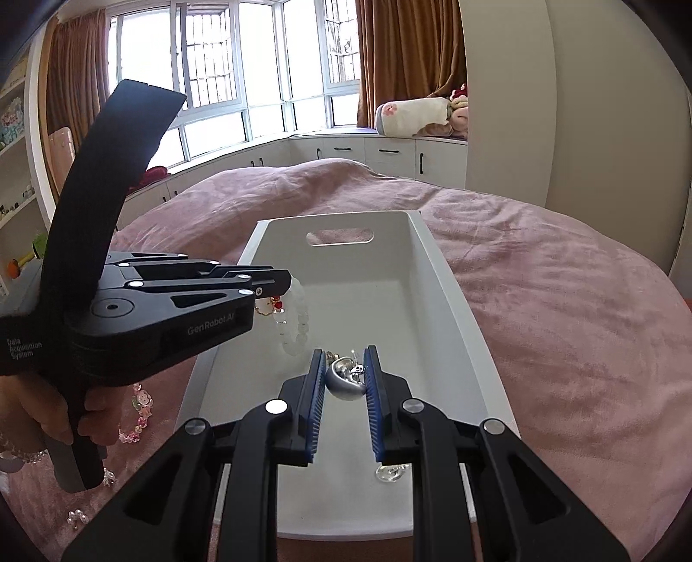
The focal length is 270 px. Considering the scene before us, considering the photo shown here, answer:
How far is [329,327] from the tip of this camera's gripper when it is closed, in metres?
0.163

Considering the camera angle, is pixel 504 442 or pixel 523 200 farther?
pixel 523 200

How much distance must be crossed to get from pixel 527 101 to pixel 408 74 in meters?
1.228

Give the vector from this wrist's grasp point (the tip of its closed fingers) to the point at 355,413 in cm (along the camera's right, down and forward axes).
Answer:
(0.7, 7.3, 8.5)

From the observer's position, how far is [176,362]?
0.250 ft

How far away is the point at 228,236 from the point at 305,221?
0.215m

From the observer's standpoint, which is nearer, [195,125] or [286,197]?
[286,197]

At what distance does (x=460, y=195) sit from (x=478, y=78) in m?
0.665

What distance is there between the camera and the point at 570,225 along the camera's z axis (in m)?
0.428

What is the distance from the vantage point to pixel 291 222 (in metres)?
0.292

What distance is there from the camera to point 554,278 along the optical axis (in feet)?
0.989

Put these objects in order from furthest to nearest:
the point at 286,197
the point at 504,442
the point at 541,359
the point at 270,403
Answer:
the point at 286,197
the point at 541,359
the point at 270,403
the point at 504,442

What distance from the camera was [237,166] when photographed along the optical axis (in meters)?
1.601

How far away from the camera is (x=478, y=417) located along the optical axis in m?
0.120

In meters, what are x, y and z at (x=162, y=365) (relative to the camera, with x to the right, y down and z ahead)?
(-0.062, 0.026, 0.071)

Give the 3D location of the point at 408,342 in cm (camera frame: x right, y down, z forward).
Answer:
(6.5, 5.7, 26.8)

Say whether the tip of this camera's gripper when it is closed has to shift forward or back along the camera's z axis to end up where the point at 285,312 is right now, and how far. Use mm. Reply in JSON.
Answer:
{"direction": "forward", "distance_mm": 69}

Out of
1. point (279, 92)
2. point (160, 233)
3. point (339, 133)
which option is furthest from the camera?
point (279, 92)

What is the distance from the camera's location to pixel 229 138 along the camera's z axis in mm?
2057

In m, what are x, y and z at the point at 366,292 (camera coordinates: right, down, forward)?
(0.025, 0.006, 0.331)

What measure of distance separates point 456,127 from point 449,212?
1.073 meters

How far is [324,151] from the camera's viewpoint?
5.744ft

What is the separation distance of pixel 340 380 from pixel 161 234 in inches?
28.61

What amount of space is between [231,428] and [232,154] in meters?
1.897

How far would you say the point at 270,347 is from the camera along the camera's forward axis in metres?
0.240

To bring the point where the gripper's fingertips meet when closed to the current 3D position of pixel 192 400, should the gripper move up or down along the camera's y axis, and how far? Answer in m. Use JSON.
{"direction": "down", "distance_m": 0.029}
